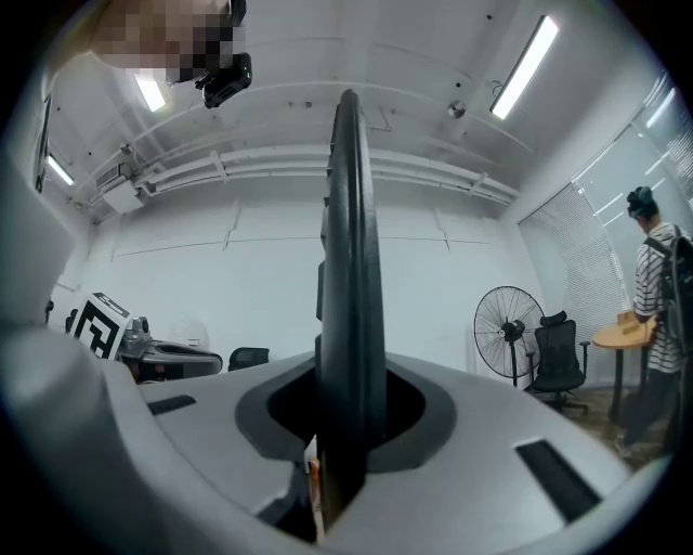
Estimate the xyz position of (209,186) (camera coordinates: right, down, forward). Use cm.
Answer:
(-173.7, -108.2, 153.0)

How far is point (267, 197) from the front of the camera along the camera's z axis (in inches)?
60.46

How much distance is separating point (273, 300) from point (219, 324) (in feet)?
1.665

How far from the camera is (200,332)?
3.395 feet

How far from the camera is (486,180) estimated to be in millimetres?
1325

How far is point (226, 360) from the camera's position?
100.9cm

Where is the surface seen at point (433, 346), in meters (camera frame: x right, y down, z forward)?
(0.731, 0.626, 1.249)

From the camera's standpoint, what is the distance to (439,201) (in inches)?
71.72

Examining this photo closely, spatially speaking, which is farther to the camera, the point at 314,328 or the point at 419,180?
the point at 419,180

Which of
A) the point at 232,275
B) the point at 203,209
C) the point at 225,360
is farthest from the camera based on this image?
the point at 203,209

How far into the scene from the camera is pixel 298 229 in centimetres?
145.1

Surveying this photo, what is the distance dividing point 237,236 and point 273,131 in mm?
1216

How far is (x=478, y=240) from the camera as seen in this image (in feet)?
5.544

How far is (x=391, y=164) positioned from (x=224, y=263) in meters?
1.748

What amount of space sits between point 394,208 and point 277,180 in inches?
53.50

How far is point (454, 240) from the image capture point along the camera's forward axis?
1.639 meters

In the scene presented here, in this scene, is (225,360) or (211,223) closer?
(225,360)

